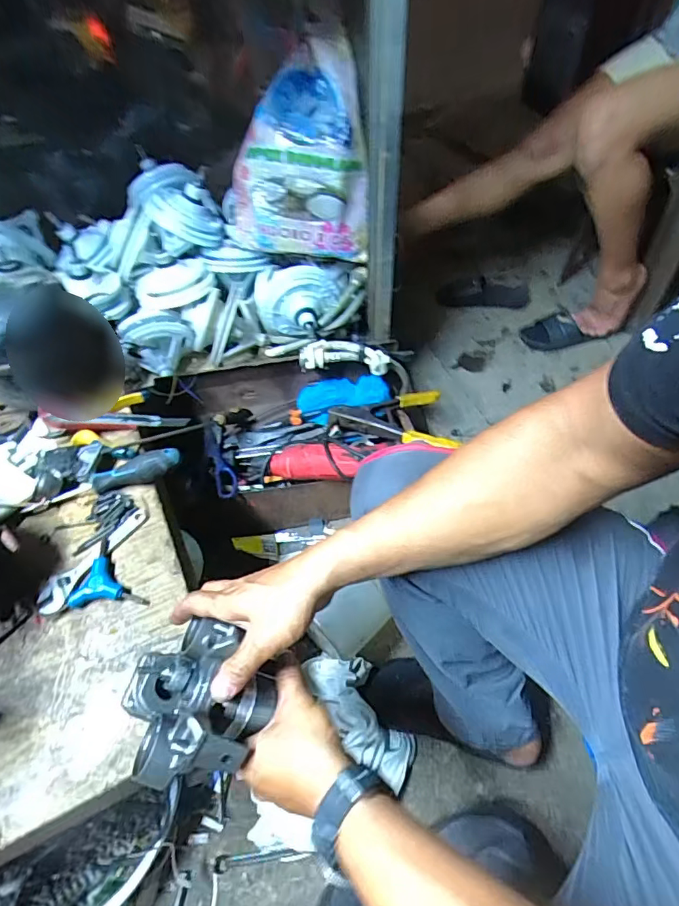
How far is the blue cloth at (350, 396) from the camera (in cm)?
93.9
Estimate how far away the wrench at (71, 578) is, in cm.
56.1
